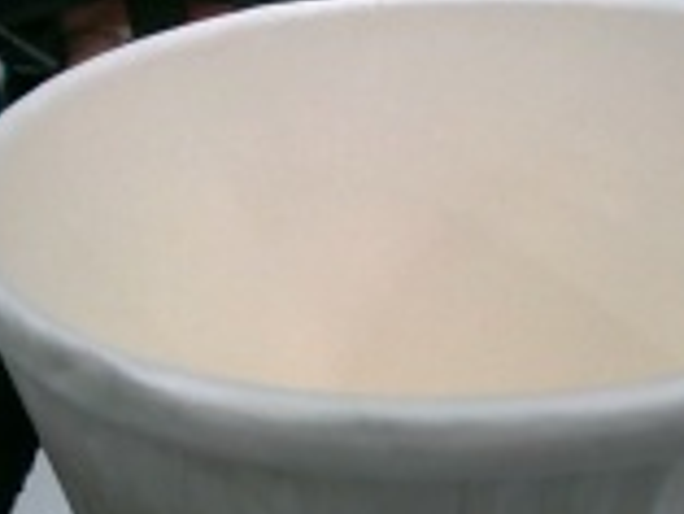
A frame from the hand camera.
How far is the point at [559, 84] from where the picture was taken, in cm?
9.2 centimetres
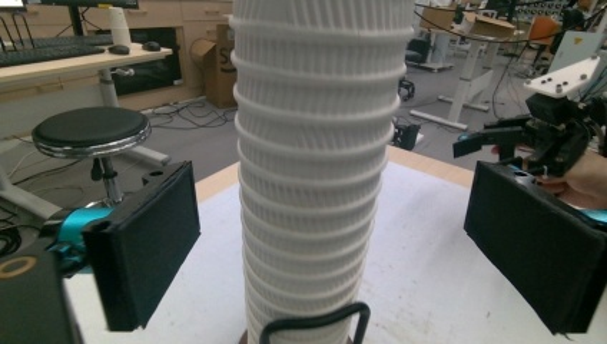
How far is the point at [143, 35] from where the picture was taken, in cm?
229.7 centimetres
